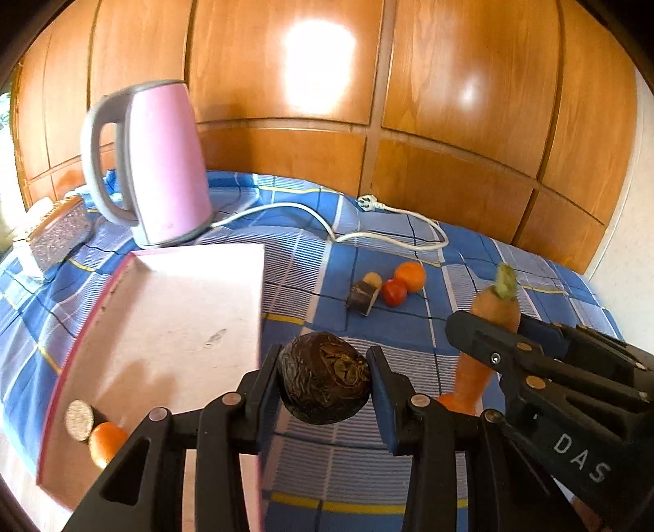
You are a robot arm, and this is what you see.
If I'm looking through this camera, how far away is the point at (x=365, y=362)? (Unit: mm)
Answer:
107 millimetres
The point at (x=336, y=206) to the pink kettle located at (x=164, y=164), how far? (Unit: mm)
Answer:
290 millimetres
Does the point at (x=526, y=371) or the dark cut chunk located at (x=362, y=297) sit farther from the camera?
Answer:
The dark cut chunk located at (x=362, y=297)
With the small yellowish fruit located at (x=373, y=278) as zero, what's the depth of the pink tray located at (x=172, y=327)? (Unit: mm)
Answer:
-65 millimetres
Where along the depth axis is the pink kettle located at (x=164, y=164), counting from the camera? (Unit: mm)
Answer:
247 millimetres
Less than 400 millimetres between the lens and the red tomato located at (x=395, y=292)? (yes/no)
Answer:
Yes
